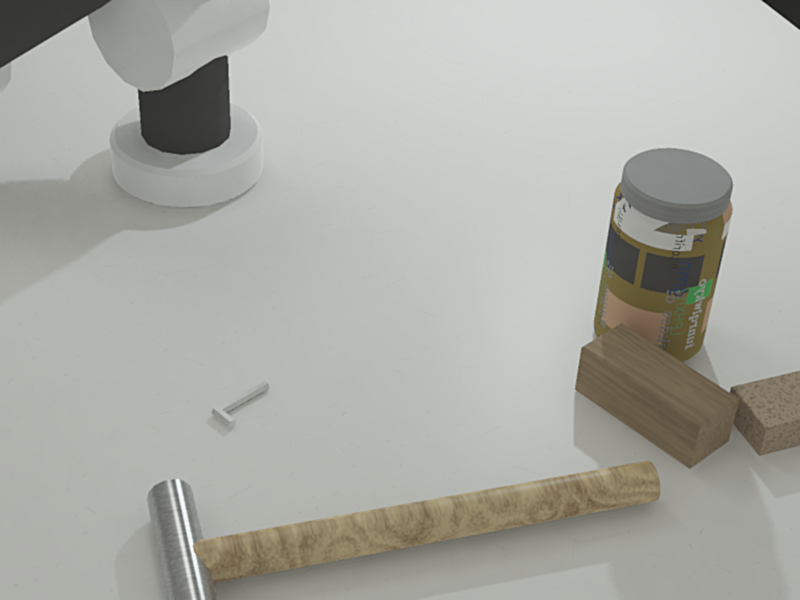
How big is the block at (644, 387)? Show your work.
Actual size ≈ 10.8 cm
Edge pixels: (583, 346), (726, 441)
Size in pixels = √((726 − 583)² + (441 − 346)²) = 172 px
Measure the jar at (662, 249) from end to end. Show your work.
Actual size ≈ 12.5 cm
Edge pixels: (643, 336), (685, 149)
Size in pixels = √((685 − 643)² + (336 − 149)²) = 192 px
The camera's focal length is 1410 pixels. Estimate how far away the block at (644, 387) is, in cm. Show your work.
Distance from the camera = focal length × actual size / size in pixels = 1410 × 10.8 / 172 = 88.5 cm
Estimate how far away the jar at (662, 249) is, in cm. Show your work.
Distance from the camera = focal length × actual size / size in pixels = 1410 × 12.5 / 192 = 91.8 cm
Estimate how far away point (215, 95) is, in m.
1.06
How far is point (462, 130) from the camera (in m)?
1.19
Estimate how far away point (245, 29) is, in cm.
103.8
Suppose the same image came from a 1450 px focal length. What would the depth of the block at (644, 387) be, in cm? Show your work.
Distance from the camera = focal length × actual size / size in pixels = 1450 × 10.8 / 172 = 91.0 cm
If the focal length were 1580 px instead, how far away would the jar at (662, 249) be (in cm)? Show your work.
Distance from the camera = focal length × actual size / size in pixels = 1580 × 12.5 / 192 = 102.9 cm
